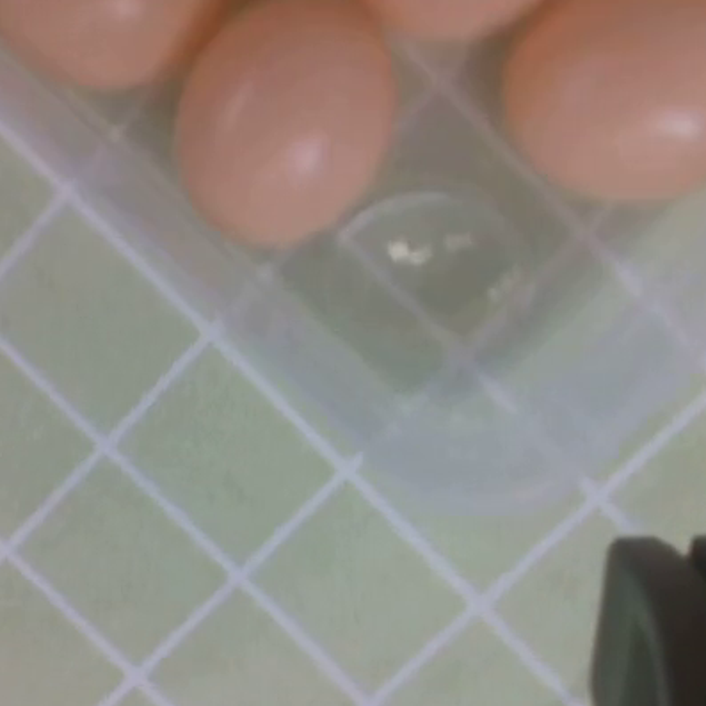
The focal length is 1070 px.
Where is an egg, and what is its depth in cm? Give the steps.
Pixel: (283, 118)
Edges: (198, 57), (376, 168)
Size in the image = sqrt((376 - 198)^2 + (168 - 57)^2) = 210 px
Actual size ≈ 4.5 cm
Distance from the camera = focal length * actual size / size in the image = 1070 * 4.5 / 210 = 22.9 cm
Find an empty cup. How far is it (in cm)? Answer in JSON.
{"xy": [427, 278], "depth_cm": 26.2}
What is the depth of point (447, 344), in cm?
26.5
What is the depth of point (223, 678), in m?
0.293
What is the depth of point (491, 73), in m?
0.244
